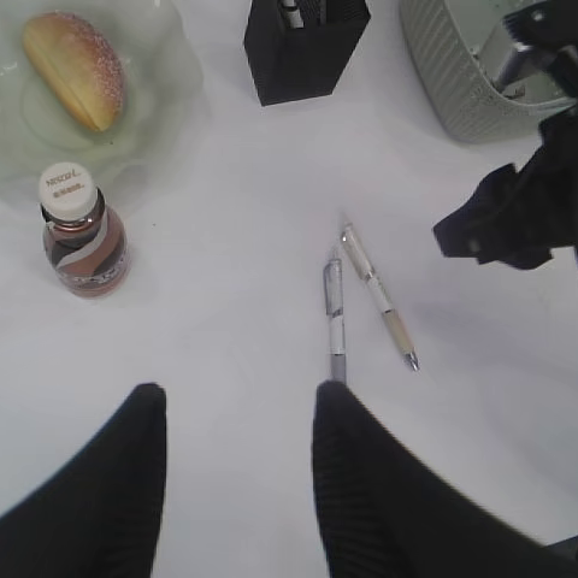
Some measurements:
Input: How much does the wrist need to advance for the fingertips to be even with the pen holder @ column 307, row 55? In cm, please. Tell me briefly.
Output: Looks like 42.2 cm.
Input: What translation, sideways and vertical only, points the jaws at the pen holder? In cm, please. Answer in a sentence.
Output: Move 5.9 cm to the right and 6.1 cm up to align with the pen holder.
